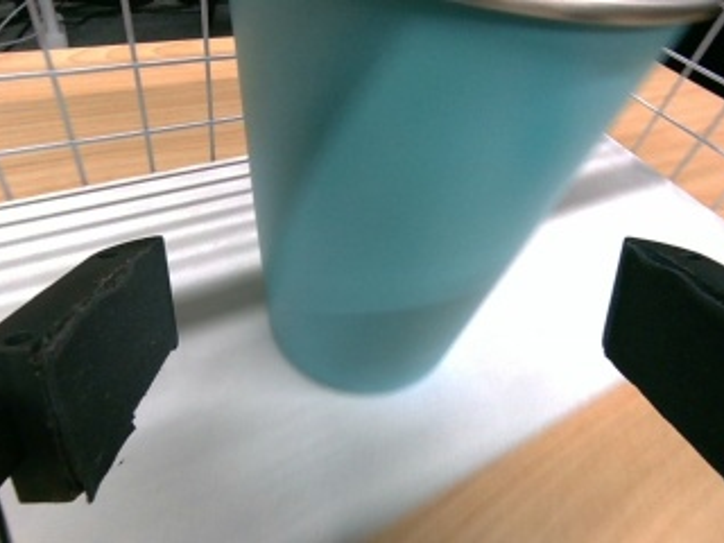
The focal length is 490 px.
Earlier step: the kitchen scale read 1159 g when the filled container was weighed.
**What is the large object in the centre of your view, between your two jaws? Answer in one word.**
Tumbler

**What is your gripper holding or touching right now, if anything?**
Nothing; the jaws are open

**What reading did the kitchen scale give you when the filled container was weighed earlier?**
The kitchen scale read 1159 g.

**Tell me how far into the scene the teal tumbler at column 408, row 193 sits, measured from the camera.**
around 9.1 cm

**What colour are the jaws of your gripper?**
The jaws of my gripper are black.

